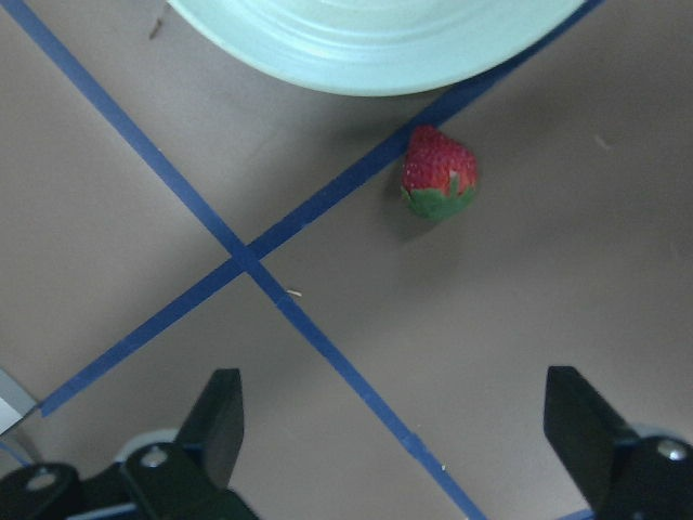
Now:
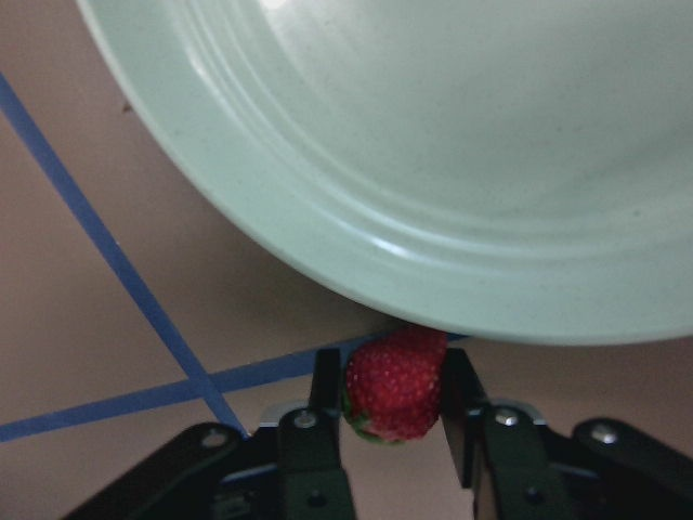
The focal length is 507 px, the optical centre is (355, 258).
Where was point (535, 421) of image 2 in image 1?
on the gripper
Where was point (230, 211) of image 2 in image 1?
[242, 56]
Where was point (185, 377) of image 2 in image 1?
[229, 256]
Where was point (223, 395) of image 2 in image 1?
[261, 261]
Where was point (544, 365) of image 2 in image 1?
[484, 140]
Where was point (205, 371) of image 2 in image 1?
[243, 243]
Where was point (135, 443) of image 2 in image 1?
[198, 341]
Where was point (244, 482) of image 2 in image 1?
on the gripper
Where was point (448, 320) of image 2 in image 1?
[401, 87]
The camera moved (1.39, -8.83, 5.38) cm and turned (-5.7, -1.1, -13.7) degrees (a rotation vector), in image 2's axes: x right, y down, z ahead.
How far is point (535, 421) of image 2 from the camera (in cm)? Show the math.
Same point in image 1: it moves with the camera, so can't triangulate
Depth by eye ≈ 11.4 cm
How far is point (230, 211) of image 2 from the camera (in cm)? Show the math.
Same point in image 1: (242, 56)
Lens distortion: small
With the camera's turn undone = (242, 56) rotated by (5.7, 1.1, 13.7) degrees = (306, -25)
Shift in y = -25 − 211 = -236 px
Pixels from centre = -25 − 258 = -283 px
Depth = (focal length × move down − pixels from centre × move ahead) ÷ shift = (507 × (-8.83) − (-283) × 5.38) ÷ (-236) = (-4476.81 − (-1522.54)) ÷ (-236) = -2954.27 ÷ (-236) = 12.5 cm
